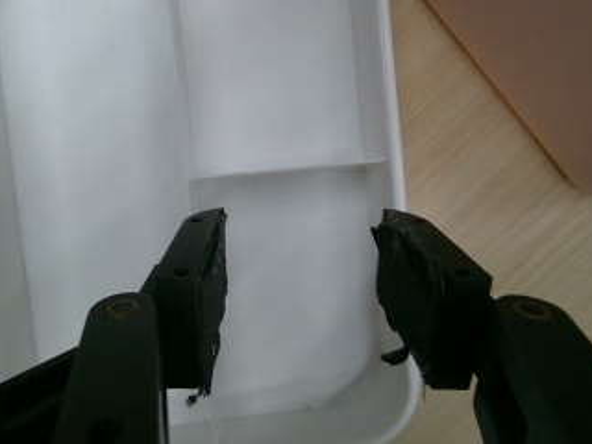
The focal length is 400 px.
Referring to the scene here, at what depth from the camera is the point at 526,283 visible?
189 mm

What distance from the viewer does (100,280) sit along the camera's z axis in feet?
0.543

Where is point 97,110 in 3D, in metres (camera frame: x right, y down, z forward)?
(-0.083, -0.047, 0.162)

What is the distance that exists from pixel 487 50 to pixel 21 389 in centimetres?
18.9

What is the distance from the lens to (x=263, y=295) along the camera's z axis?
0.175 metres

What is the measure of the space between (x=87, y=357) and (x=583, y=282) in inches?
8.32

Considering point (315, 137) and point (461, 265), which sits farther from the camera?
point (315, 137)

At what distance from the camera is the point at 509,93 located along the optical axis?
6.93 inches

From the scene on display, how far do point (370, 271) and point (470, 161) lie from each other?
6.6 cm

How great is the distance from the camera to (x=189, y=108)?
167mm

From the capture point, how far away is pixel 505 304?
7.3 centimetres

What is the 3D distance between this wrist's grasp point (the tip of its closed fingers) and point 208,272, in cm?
3.7

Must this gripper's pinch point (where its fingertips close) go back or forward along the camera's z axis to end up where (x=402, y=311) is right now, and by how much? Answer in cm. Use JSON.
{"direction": "back", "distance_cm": 2.2}

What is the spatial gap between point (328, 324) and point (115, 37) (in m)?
0.152

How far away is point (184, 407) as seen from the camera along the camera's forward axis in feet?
0.566

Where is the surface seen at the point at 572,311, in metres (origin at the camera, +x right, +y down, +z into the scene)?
(0.127, 0.041, 0.192)

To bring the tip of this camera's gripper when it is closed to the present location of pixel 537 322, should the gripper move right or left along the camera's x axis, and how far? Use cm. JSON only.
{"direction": "right", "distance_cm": 3.7}

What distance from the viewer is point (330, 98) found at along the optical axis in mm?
174

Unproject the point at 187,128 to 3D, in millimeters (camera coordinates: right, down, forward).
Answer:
(-46, -39, 166)

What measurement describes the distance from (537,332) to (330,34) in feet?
0.484

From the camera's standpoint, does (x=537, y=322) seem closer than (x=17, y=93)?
Yes

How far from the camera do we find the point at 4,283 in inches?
5.79

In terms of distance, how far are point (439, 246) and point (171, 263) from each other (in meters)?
0.056

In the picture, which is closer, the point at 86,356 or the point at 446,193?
the point at 86,356

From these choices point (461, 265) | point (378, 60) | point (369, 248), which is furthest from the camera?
point (369, 248)

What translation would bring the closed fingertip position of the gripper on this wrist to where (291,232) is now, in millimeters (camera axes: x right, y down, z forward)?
(-4, -3, 61)

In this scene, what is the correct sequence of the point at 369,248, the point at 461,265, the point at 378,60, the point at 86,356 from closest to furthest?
the point at 86,356
the point at 461,265
the point at 378,60
the point at 369,248
